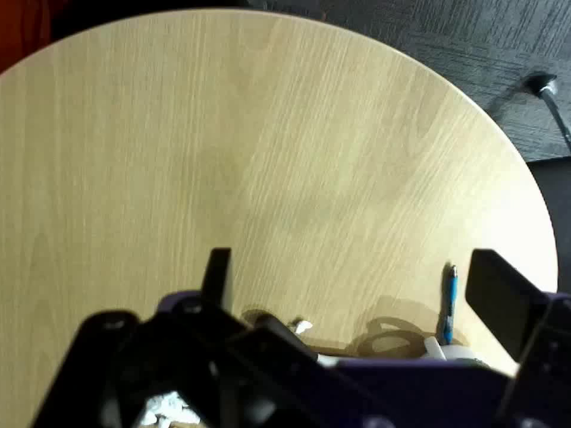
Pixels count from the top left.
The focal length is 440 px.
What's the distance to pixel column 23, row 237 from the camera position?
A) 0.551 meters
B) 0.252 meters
A)

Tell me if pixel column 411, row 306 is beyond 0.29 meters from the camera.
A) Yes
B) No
A)

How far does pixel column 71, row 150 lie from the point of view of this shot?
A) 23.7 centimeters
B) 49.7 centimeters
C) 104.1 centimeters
B)

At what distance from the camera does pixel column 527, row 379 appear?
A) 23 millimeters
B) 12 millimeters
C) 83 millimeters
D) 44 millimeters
C)

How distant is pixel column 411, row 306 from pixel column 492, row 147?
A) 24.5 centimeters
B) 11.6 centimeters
A)

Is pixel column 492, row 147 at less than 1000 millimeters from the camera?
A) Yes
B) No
A)

